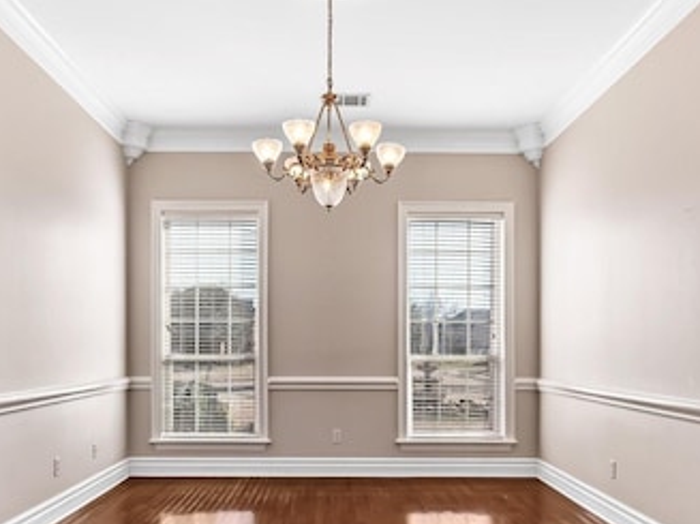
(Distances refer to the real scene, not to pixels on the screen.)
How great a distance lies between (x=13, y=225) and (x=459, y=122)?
377cm

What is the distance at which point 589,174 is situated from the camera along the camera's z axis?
522cm

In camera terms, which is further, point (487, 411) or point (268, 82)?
point (487, 411)

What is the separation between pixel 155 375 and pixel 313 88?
289 cm

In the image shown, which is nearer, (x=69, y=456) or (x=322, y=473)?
(x=69, y=456)

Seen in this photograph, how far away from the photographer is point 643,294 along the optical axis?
4.21 meters

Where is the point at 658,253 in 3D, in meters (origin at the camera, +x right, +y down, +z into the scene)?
(1.77, -0.04, 4.05)

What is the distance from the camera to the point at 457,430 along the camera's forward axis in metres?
6.22

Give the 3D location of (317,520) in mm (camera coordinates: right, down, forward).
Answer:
(-217, 1738, 4477)

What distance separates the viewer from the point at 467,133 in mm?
6425

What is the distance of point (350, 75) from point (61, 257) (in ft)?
7.88

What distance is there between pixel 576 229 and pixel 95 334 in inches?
152

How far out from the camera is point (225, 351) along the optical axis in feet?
20.6

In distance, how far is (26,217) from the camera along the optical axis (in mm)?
4233

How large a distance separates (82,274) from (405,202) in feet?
9.40

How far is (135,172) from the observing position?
6384 mm

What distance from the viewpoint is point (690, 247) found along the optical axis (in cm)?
370

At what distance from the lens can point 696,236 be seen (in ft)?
11.9

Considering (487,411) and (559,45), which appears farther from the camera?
(487,411)

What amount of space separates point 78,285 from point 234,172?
1.90 m

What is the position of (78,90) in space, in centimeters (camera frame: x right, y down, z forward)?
(-197, -122, 514)
